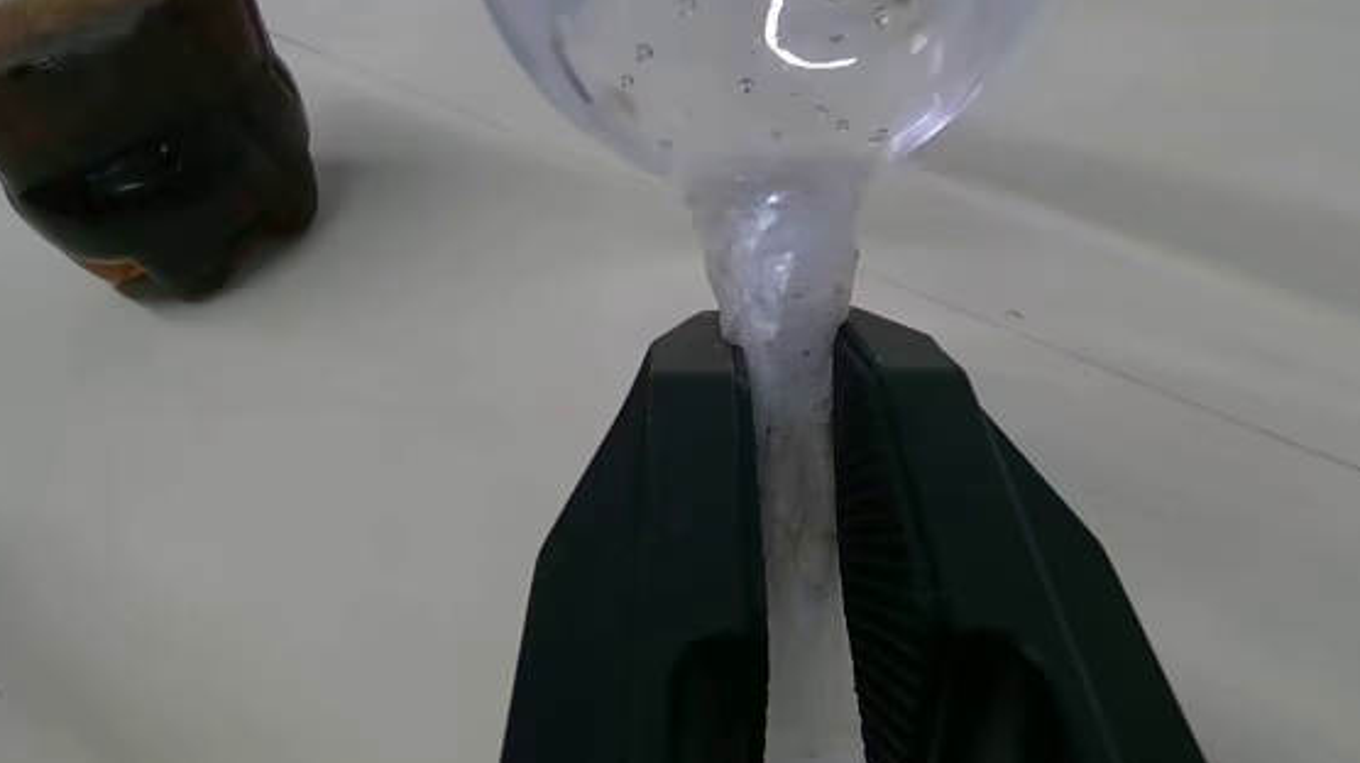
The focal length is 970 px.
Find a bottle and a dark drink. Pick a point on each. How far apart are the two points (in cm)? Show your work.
Bottle: pixel (91, 47), depth ~ 18.9 cm
Dark drink: pixel (130, 101), depth ~ 19.8 cm
Difference in the image plane ~ 1.0 cm
Depth difference = 19.8 - 18.9 = 0.9 cm
Straight-line distance = sqrt(difference in the image plane**2 + depth difference**2) = sqrt(1.0**2 + 0.9**2) = 1.3 cm
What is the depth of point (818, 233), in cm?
9.0
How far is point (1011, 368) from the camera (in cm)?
17.6
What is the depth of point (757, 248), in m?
0.09
